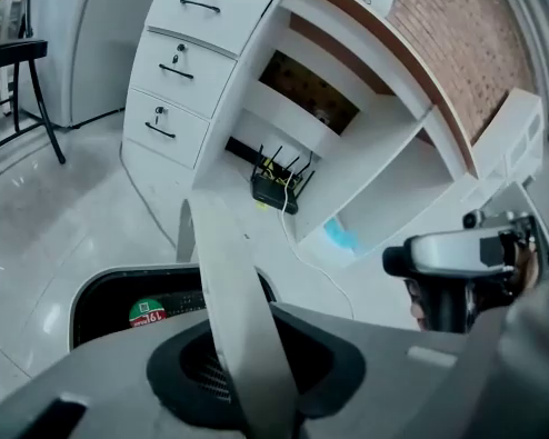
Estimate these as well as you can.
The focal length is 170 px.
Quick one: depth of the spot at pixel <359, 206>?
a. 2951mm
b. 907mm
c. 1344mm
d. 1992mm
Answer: b. 907mm
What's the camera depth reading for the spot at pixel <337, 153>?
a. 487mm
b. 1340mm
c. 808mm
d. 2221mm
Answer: c. 808mm
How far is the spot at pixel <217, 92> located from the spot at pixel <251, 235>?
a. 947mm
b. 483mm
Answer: b. 483mm
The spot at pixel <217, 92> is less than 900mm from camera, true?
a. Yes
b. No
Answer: a. Yes
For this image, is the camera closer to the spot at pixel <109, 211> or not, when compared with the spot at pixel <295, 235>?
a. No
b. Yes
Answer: b. Yes
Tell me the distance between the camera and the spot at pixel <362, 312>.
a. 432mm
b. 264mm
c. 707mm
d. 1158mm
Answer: c. 707mm
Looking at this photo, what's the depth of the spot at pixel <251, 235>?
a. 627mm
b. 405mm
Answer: a. 627mm
